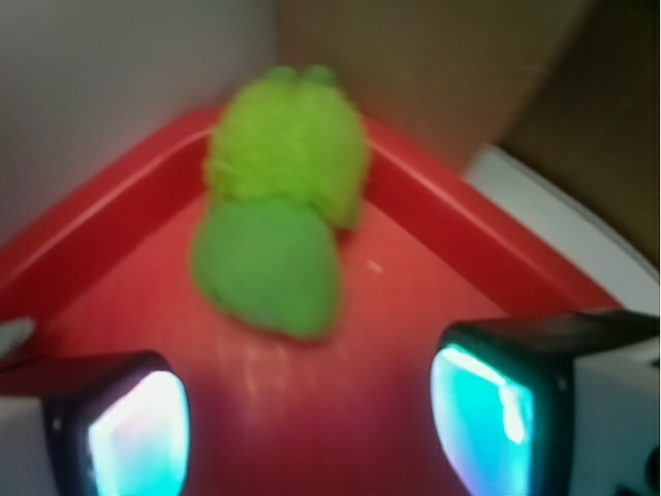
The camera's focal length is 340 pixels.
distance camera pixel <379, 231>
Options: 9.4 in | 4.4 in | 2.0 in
4.4 in
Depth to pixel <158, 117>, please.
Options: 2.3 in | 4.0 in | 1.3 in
4.0 in
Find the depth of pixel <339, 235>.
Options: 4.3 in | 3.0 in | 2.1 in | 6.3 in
4.3 in
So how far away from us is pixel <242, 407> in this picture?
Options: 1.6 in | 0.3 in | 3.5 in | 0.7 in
3.5 in
